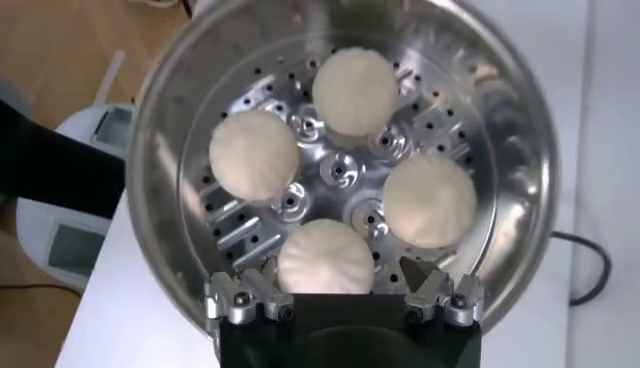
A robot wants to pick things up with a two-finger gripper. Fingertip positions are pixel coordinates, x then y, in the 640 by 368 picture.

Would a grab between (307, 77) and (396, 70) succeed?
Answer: Yes

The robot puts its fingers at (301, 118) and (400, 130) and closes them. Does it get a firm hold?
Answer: No

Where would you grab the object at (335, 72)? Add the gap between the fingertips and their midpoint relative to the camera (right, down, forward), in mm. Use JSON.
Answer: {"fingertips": [[305, 92], [405, 103]], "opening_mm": 90, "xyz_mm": [28, -78, 292]}

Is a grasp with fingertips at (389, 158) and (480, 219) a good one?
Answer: No

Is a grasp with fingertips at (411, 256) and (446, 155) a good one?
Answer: Yes

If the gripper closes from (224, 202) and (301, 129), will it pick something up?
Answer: Yes

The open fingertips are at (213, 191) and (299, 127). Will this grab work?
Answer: Yes

